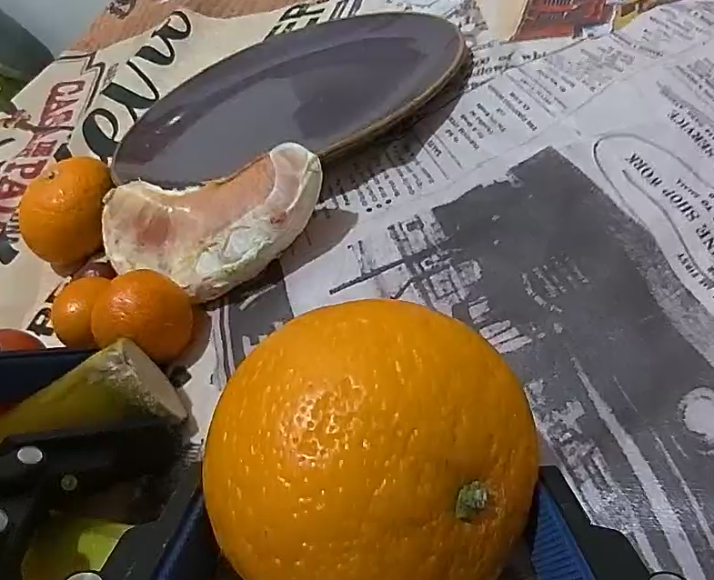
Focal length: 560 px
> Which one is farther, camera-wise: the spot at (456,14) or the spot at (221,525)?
The spot at (456,14) is farther.
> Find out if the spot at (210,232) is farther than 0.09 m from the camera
yes
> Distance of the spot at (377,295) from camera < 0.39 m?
yes
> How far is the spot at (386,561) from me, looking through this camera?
0.079 m, roughly.
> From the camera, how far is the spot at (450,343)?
I'd estimate 0.095 m.
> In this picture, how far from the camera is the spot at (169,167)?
It's 0.272 m away.
